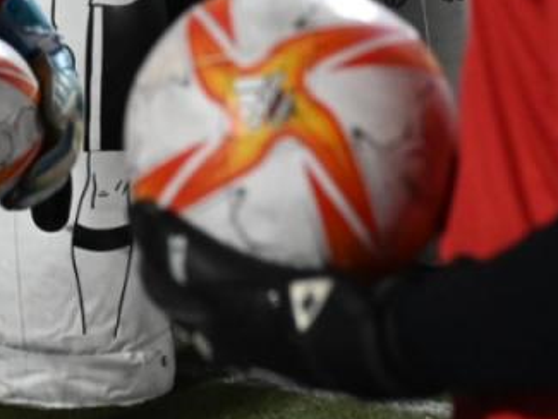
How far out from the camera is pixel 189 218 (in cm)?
149

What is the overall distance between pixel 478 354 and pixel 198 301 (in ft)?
0.68

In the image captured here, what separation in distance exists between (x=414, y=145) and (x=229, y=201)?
0.14m

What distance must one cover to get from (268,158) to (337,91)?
0.23 feet

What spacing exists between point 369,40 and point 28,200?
155 cm

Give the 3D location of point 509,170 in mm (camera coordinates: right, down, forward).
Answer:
(147, -25, 1423)

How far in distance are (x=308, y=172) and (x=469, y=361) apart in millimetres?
180

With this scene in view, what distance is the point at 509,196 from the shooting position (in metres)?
1.42

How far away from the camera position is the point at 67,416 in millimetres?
5218

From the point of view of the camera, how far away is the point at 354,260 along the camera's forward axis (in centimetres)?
148

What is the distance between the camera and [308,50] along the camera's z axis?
60.2 inches

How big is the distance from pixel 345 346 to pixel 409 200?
0.14 meters

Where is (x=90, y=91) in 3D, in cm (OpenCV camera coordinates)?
(-44, -27, 515)

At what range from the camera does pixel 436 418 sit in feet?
16.9

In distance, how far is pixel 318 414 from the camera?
204 inches

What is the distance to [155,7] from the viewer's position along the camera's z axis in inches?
202

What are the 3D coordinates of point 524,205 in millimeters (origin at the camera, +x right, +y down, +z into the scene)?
(155, -3, 1408)

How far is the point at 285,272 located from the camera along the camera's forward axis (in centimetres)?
146
